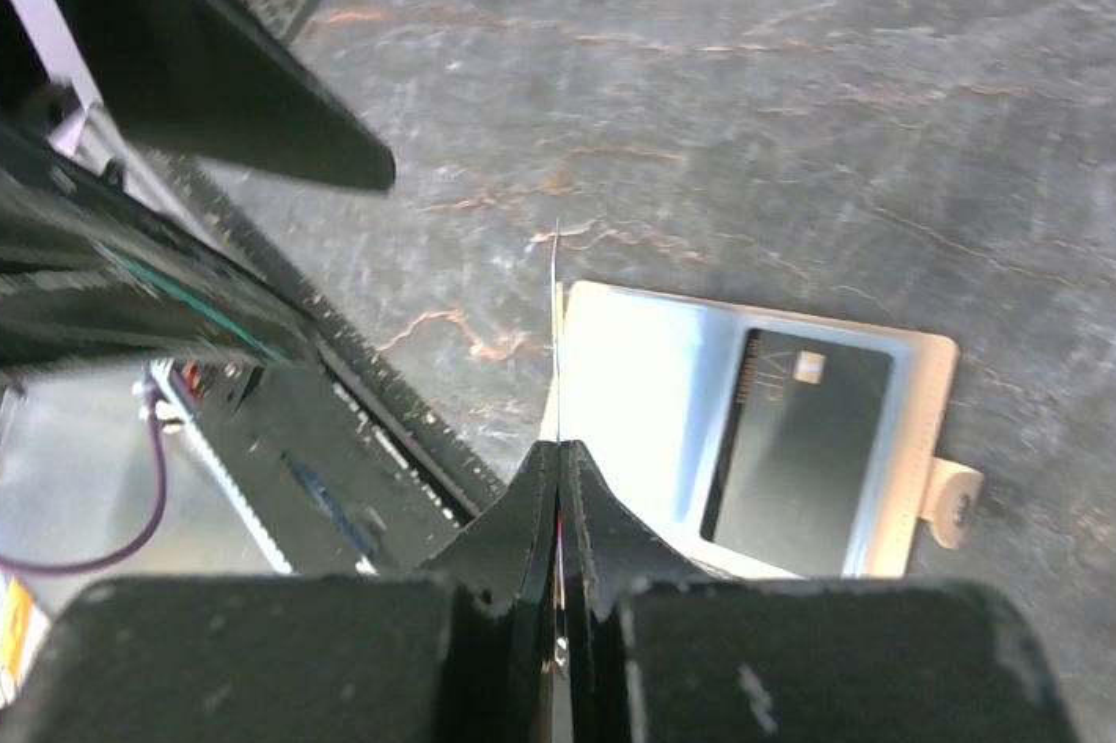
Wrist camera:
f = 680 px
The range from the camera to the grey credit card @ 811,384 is 253 mm.
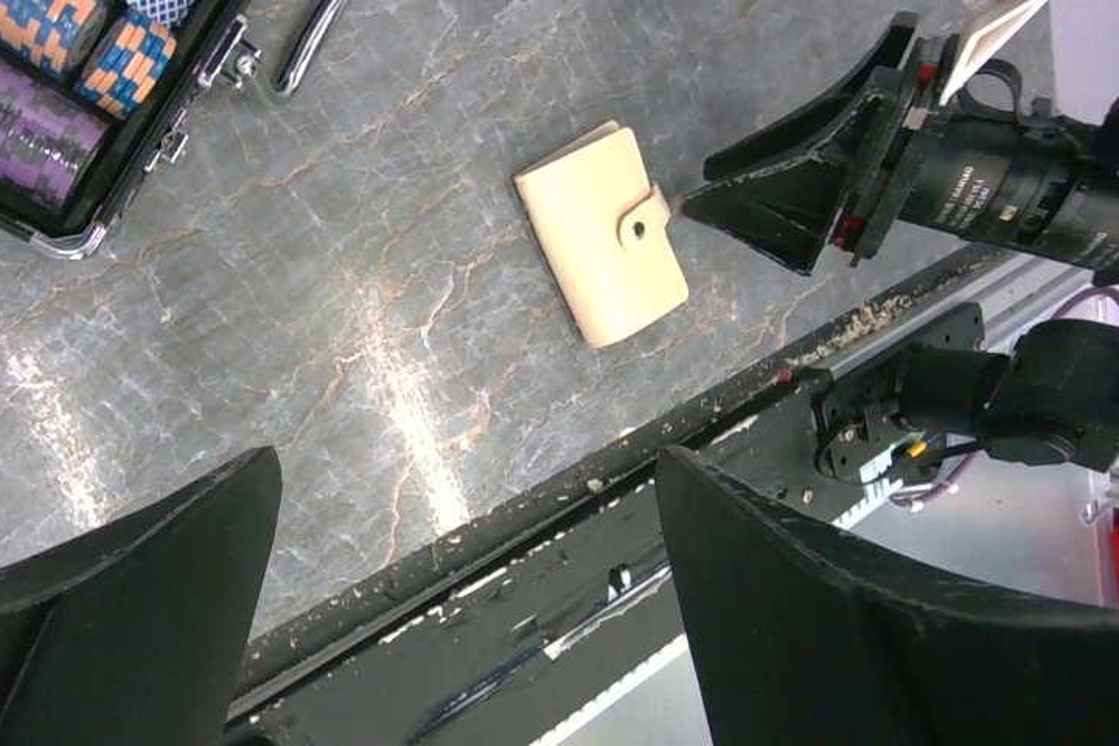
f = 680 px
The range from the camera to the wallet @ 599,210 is 365 mm.
